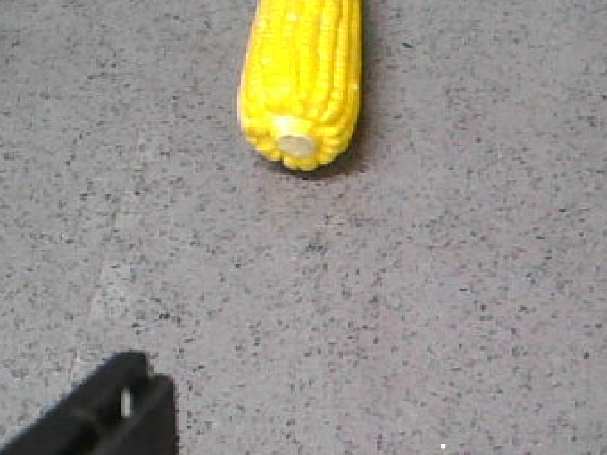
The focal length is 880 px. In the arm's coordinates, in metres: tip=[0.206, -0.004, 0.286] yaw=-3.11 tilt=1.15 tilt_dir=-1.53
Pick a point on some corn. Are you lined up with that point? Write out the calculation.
Corn: at (299, 99)
Where the gripper would land if lowered vertically: below the image
Offset right in the image ≈ -0.043 m
Offset up in the image ≈ 0.213 m
Image right, in the arm's axes = (cos(yaw), sin(yaw)) = (cos(-3.11), sin(-3.11)) = (-1.000, -0.032)
Image up, in the arm's axes = (-sin(yaw), cos(yaw)) = (0.032, -1.000)
Move = offset right × image right + offset up × image up = -0.043 × (-1.000, -0.032) + 0.213 × (0.032, -1.000) = (0.050, -0.212) m
New position = tip + move = (0.206, -0.004) + (0.050, -0.212) = (0.256, -0.216) m
Length of the move = √(0.050² + (-0.212)²) = 0.218 m
Lined up (within 0.02 m)? 0.218 ≥ 0.02, so no
